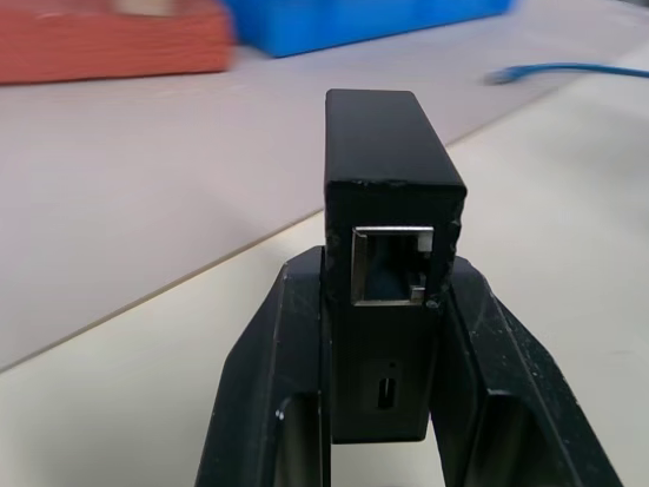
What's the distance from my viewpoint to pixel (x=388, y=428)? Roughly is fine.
3 inches
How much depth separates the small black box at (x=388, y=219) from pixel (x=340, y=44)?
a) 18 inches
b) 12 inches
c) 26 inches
b) 12 inches
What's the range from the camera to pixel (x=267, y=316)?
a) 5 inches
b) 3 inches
b) 3 inches
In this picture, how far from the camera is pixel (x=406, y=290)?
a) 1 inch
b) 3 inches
b) 3 inches
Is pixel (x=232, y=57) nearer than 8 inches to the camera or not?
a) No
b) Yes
a) No
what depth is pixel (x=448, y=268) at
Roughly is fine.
3 inches
